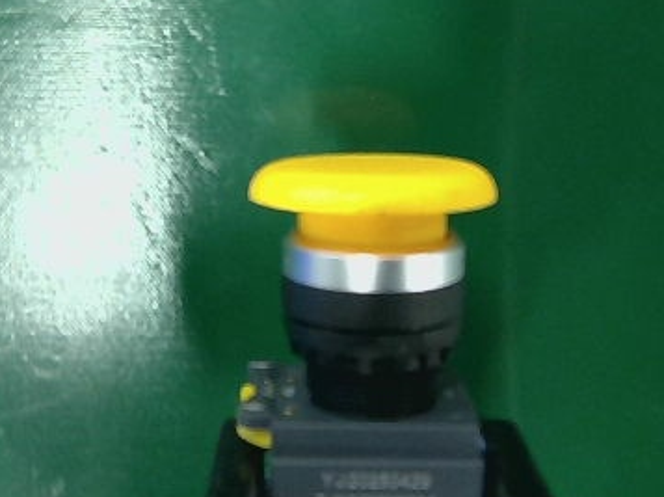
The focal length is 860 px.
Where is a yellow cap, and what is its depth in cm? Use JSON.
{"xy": [372, 187], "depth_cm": 14.0}
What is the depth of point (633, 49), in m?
0.18
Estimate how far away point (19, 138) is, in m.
0.18
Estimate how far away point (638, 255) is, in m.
0.19
